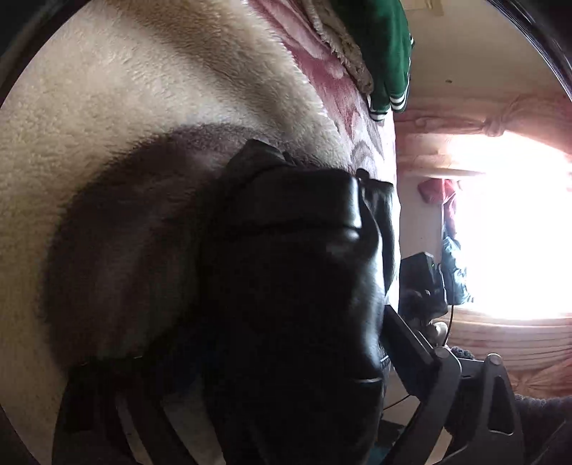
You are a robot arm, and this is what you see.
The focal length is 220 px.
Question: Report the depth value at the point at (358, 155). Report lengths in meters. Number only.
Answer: 0.293

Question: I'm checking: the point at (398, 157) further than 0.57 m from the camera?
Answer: Yes.

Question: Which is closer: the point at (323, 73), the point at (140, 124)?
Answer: point at (140, 124)

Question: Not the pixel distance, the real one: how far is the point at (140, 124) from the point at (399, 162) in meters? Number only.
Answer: 1.647

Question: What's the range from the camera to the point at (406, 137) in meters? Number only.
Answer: 1.290

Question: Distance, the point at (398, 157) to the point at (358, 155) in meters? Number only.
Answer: 1.369

